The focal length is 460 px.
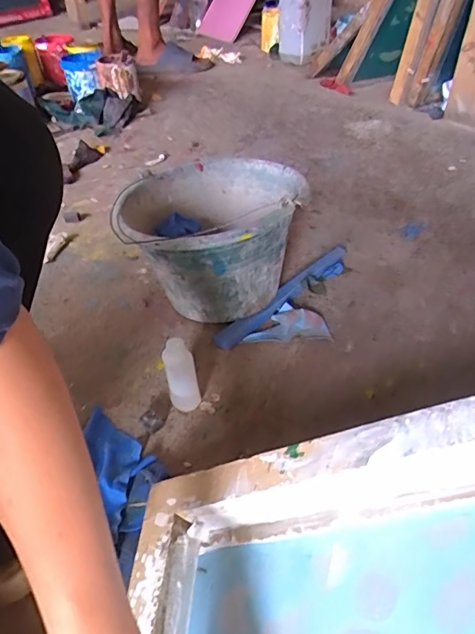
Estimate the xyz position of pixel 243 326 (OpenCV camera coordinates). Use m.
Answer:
(0.008, 0.013, 0.628)

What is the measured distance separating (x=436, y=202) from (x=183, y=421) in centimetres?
66.4

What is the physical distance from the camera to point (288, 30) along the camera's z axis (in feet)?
5.142

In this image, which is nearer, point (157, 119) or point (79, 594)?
point (79, 594)

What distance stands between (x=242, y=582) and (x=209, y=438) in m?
0.168

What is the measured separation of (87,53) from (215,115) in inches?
17.73

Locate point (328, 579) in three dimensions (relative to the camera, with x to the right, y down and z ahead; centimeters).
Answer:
(6.5, 18.8, 33.0)

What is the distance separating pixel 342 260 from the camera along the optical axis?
0.737 meters

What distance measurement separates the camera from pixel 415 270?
73.1cm

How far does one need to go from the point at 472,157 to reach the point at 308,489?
96.3 centimetres

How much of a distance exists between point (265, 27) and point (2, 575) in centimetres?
191.3

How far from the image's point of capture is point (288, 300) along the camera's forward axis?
2.174 feet

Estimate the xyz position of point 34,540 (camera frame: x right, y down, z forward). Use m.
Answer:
(-0.106, 0.117, 0.243)

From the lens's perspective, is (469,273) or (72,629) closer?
(72,629)

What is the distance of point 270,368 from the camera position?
589 millimetres

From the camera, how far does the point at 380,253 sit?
0.753m

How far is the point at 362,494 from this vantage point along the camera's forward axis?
348 millimetres

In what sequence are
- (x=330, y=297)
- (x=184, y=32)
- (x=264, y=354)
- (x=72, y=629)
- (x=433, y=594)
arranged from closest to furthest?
(x=72, y=629) < (x=433, y=594) < (x=264, y=354) < (x=330, y=297) < (x=184, y=32)

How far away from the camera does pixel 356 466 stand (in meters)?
0.338

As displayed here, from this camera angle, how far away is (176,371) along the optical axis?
502 mm

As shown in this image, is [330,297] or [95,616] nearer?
[95,616]

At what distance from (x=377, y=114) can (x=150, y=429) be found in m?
1.095

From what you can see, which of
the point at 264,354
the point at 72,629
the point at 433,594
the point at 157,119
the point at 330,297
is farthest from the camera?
the point at 157,119
